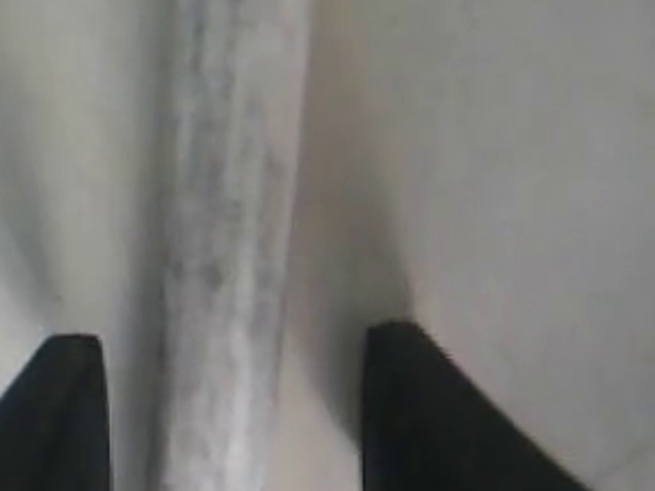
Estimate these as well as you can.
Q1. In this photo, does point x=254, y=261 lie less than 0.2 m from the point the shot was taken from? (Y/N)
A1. Y

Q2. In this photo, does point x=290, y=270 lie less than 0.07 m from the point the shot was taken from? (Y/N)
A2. N

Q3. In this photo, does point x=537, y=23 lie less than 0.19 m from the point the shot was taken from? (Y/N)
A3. Y

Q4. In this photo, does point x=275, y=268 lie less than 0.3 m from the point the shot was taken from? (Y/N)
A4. Y

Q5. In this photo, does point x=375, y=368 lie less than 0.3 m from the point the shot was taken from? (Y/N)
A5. Y

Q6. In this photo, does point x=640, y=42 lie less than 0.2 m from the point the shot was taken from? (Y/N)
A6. Y

